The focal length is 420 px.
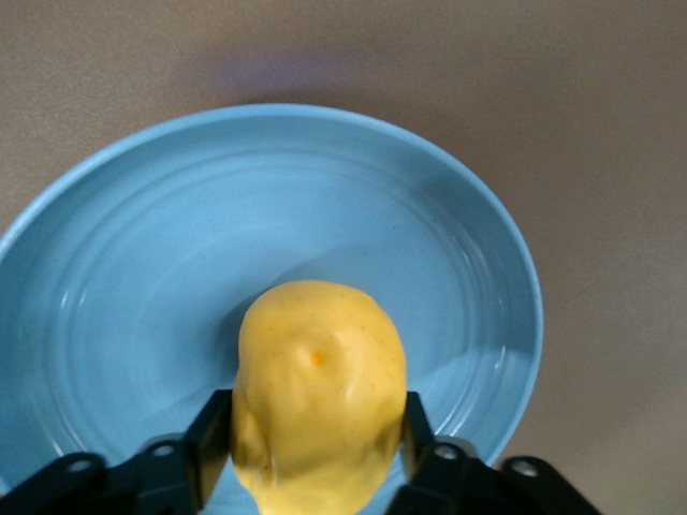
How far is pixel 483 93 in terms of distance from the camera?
0.15 meters

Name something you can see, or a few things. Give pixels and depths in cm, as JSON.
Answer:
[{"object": "blue plate", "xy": [150, 258], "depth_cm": 14.1}, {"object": "yellow potato", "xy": [317, 376], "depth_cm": 12.5}]

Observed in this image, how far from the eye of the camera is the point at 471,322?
16.7 centimetres

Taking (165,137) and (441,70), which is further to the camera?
(441,70)

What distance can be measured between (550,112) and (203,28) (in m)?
0.12

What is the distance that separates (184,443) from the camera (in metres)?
0.12

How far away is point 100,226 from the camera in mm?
130

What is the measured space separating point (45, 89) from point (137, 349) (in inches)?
3.53

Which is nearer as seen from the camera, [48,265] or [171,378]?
[48,265]

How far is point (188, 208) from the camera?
136 millimetres

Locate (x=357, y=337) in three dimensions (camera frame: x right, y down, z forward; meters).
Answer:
(0.004, 0.025, 0.131)

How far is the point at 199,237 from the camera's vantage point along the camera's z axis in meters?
0.14

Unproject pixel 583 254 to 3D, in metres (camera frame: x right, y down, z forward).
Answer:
(0.104, -0.002, 0.180)

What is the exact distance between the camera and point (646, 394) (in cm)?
22.1

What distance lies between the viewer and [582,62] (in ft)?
0.49

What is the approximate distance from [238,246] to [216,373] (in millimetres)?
54

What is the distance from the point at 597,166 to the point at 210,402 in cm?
17.3

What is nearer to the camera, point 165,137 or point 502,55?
point 165,137
